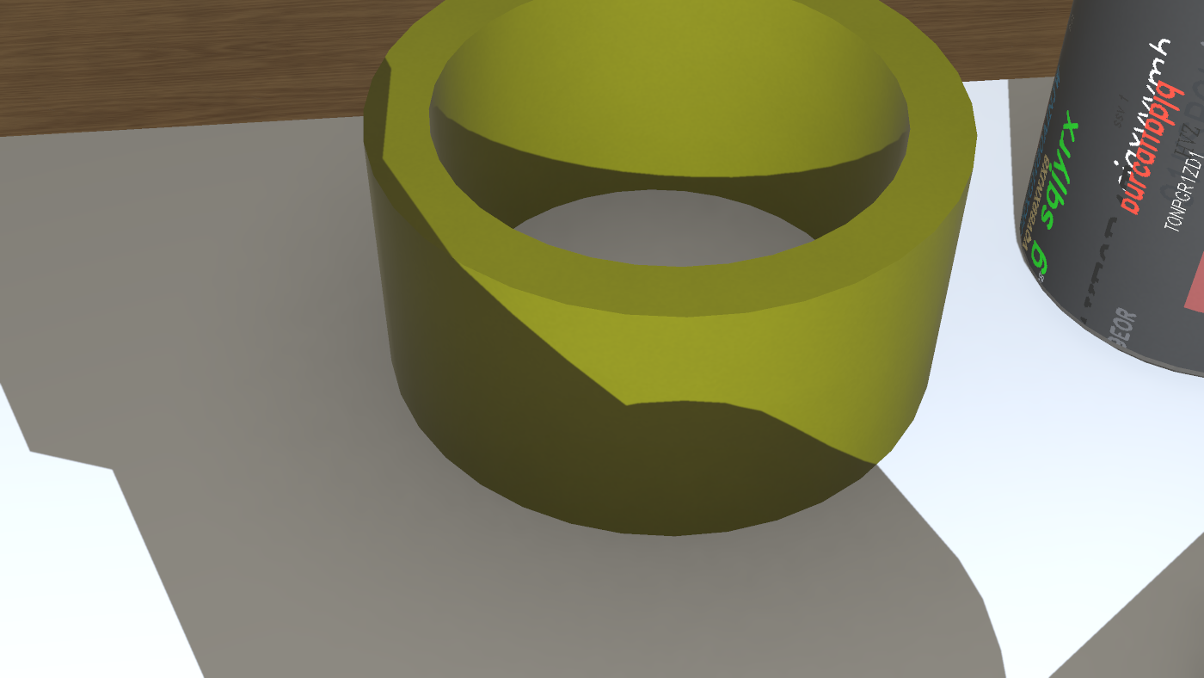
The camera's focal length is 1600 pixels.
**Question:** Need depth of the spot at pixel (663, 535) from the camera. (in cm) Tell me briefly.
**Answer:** 25.3 cm or so.

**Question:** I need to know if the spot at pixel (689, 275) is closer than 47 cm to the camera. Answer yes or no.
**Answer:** yes

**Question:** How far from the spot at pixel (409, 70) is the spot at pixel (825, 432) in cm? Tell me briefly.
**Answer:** Approximately 8.9 cm.

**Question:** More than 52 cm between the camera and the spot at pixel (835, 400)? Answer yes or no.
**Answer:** no

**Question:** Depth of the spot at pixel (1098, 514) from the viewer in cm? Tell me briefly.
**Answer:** Approximately 25.6 cm.

